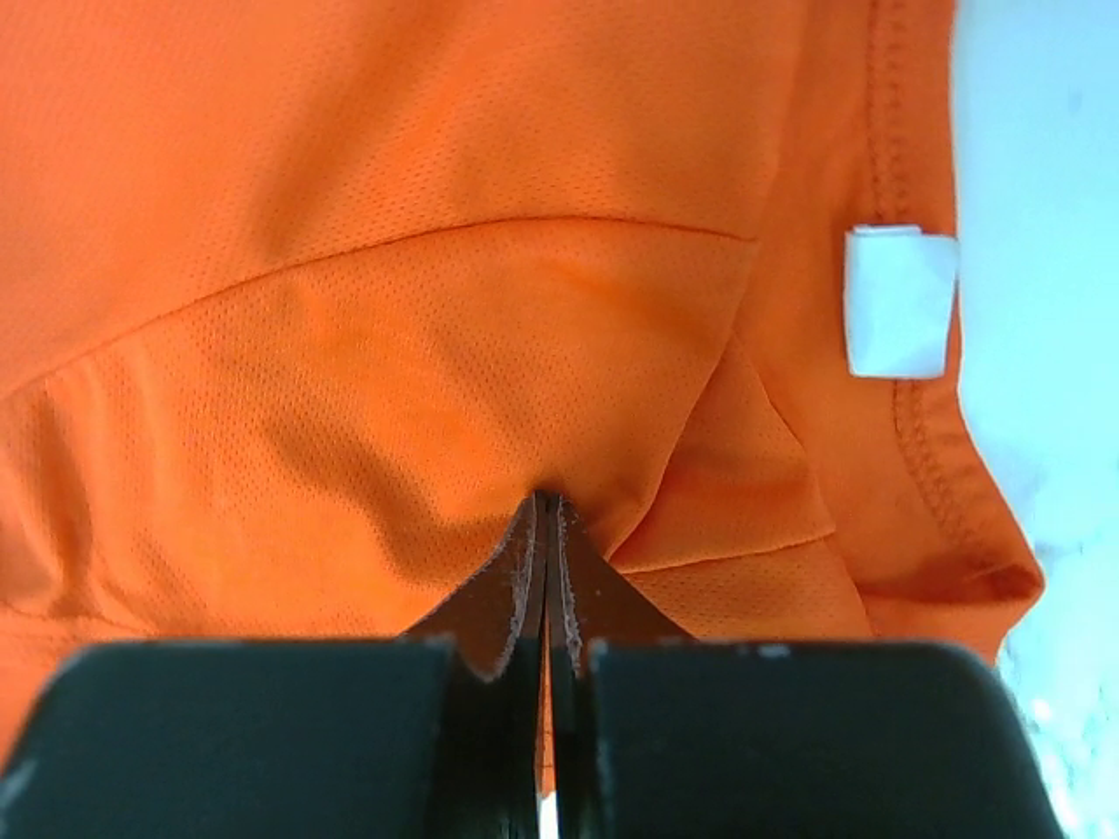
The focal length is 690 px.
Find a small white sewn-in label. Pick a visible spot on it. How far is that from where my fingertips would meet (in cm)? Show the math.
Where the fingertips would meet: pixel (547, 516), depth: about 14.9 cm
Small white sewn-in label: pixel (901, 301), depth: about 12.3 cm
Forward = object depth - fingertip depth = 12.3 - 14.9 = -2.6 cm
Right of the fingertips: about 6.4 cm
Down from the fingertips: about -4.2 cm
Distance = sqrt(forward^2 + right^2 + down^2) = sqrt((-2.6)^2 + 6.4^2 + (-4.2)^2) = 8.1 cm
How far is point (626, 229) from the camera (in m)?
0.12
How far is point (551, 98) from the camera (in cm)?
11.8
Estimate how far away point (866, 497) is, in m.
0.14
